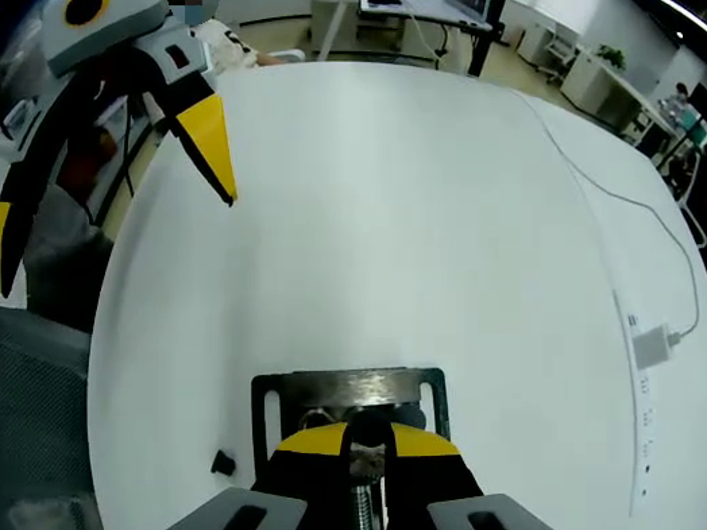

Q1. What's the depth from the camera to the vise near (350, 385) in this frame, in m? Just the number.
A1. 0.147

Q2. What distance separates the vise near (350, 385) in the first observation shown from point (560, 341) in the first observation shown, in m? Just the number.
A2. 0.204

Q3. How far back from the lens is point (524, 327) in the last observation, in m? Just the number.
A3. 0.214

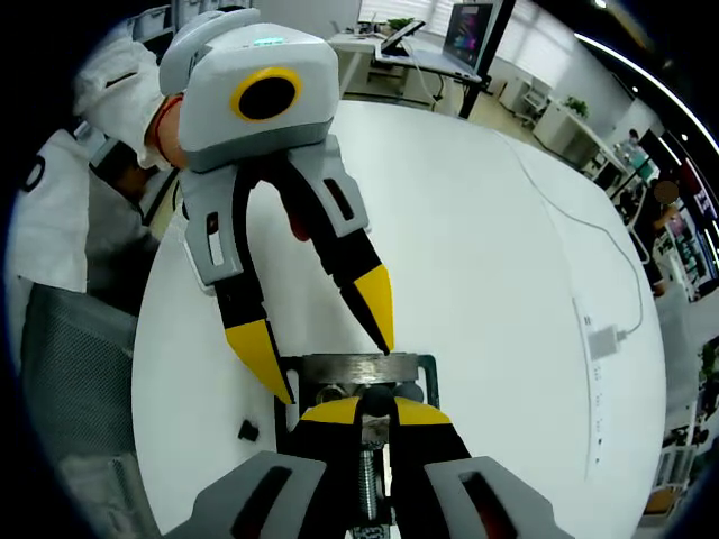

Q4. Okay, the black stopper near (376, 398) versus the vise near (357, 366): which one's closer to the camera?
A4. black stopper

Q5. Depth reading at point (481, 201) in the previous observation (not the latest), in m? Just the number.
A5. 0.275

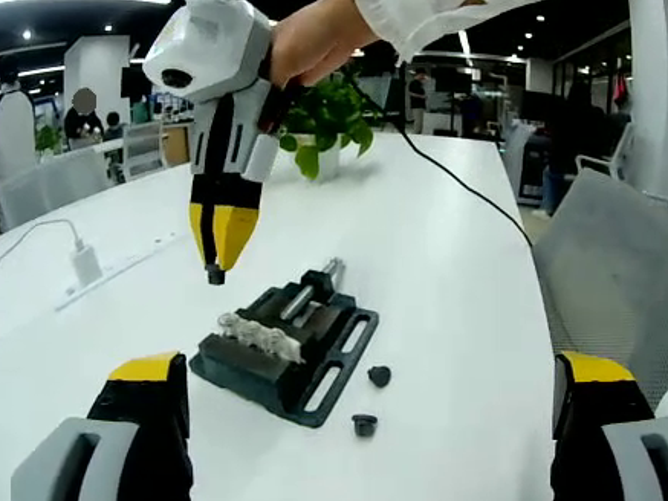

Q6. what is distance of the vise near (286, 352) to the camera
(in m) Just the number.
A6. 0.242

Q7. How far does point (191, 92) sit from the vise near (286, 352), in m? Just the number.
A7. 0.204

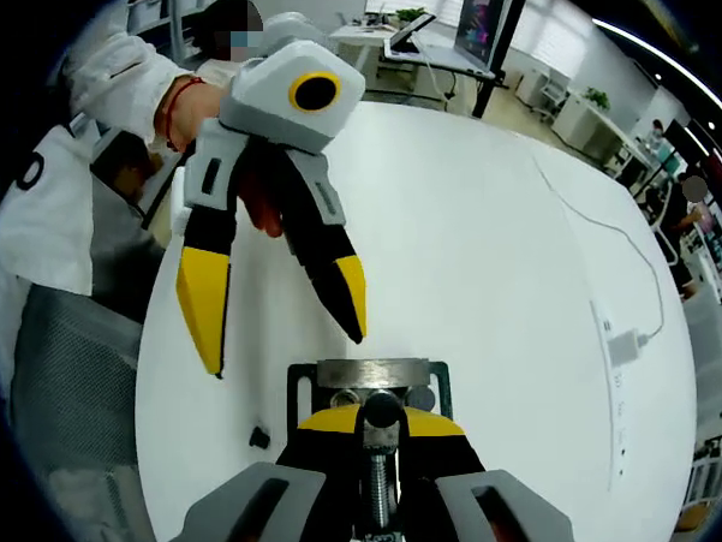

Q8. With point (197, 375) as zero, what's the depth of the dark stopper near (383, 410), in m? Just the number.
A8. -0.072

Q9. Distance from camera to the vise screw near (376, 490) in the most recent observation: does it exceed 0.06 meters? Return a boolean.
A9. True

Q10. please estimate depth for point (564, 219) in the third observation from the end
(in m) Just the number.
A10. 0.343

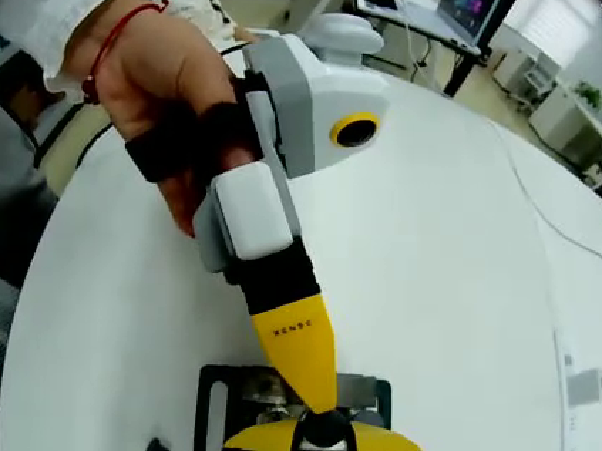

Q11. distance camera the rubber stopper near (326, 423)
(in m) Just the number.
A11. 0.104

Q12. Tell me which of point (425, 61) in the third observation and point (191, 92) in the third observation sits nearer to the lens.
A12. point (191, 92) in the third observation

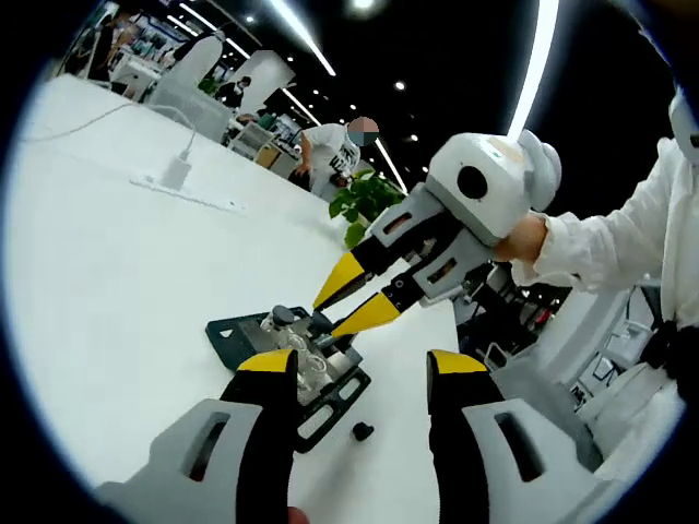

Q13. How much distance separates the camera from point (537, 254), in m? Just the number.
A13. 0.189

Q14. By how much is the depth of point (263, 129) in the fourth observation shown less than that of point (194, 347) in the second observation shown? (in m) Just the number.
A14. 0.052

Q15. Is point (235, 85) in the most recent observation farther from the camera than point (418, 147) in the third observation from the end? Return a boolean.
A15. True

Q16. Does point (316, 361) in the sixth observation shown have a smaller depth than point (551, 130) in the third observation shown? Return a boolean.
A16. True

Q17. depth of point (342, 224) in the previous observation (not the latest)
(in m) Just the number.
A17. 0.272

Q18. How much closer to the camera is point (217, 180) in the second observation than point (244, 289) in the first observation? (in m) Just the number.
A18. 0.125

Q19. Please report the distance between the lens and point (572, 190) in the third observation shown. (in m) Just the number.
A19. 0.395

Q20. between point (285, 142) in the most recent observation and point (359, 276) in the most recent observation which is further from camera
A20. point (285, 142) in the most recent observation

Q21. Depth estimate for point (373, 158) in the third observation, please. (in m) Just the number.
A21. 1.142

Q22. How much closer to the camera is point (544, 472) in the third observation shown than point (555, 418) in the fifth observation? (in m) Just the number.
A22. 0.045

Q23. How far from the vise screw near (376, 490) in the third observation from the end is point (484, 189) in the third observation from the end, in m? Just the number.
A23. 0.385

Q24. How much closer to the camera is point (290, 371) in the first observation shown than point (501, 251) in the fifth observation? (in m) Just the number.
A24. 0.118

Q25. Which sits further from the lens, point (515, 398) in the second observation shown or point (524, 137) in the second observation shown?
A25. point (524, 137) in the second observation shown

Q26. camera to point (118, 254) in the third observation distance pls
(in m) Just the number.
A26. 0.479

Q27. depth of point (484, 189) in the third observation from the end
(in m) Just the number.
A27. 0.334

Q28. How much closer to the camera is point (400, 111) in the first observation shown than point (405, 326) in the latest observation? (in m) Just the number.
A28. 0.196

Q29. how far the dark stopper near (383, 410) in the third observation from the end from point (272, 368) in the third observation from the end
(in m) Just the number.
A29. 0.122

